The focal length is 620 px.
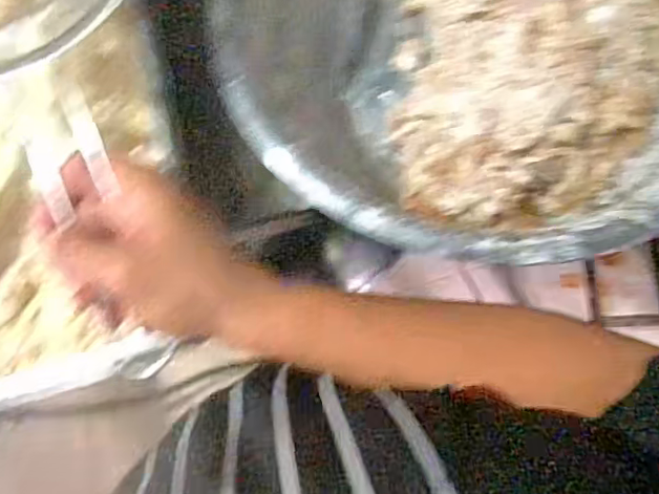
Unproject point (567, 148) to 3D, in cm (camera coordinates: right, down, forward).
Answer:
(15.6, -6.4, 38.9)

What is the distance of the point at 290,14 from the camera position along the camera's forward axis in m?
0.438

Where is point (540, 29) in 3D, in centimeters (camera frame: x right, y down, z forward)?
(14.5, -14.8, 40.0)

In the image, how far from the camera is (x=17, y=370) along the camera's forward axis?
37.6 cm

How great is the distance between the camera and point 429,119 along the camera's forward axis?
1.385ft

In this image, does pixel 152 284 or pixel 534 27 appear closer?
pixel 152 284

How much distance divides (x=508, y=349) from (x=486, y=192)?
0.380 ft

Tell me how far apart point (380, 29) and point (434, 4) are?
1.98 inches

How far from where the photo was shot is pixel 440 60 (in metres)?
0.434

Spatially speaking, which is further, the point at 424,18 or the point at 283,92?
the point at 424,18

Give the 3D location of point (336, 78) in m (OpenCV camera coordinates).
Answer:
(0.007, -0.131, 0.470)

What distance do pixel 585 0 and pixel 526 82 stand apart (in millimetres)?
79

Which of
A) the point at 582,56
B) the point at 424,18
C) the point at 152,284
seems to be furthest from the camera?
the point at 424,18

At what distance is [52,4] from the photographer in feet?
1.138

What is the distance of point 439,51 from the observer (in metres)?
0.442

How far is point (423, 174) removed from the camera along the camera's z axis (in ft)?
1.363

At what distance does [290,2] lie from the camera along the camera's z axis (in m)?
0.435

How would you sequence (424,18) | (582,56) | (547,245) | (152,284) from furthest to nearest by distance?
(424,18) > (582,56) > (547,245) > (152,284)

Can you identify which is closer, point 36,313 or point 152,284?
point 152,284

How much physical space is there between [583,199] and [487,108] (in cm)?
9.5

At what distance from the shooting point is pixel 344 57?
0.481 m

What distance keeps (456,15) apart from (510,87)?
0.089 metres

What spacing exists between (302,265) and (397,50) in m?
0.231
